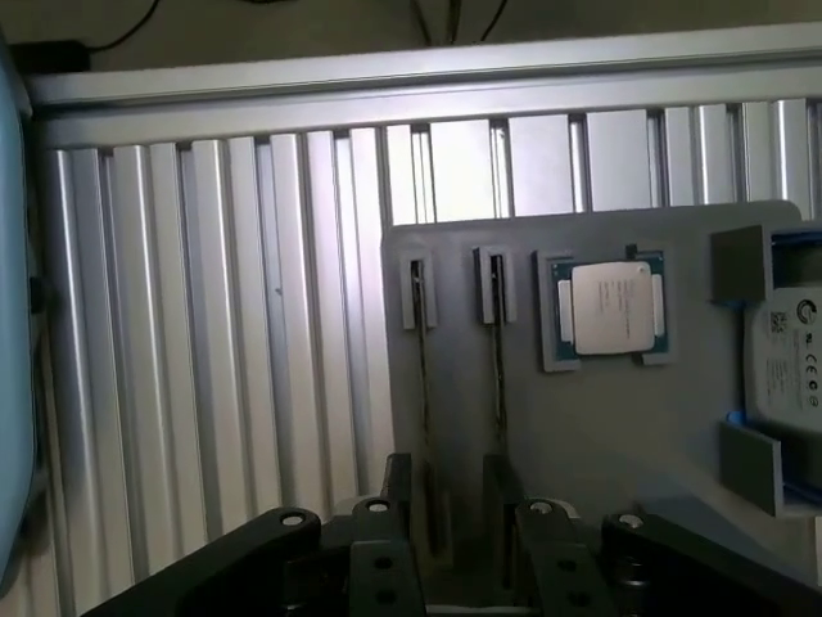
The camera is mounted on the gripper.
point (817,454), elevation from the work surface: 5.4 cm.
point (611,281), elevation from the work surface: 2.2 cm.
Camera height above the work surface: 25.7 cm.
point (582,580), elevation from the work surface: 18.0 cm.
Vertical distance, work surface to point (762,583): 18.0 cm.
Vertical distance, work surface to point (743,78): 0.0 cm.
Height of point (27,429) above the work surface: 3.9 cm.
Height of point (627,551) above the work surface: 16.3 cm.
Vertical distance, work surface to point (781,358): 3.9 cm.
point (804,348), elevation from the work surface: 5.2 cm.
